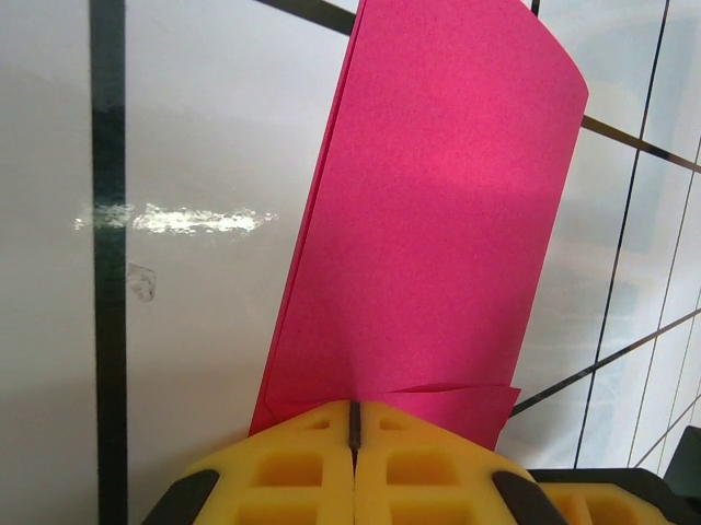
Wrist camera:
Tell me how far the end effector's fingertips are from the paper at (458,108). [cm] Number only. 7.4
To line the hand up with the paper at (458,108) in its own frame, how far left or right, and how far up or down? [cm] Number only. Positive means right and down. 2.4, -6.0
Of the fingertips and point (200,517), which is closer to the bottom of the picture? point (200,517)
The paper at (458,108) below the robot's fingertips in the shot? no
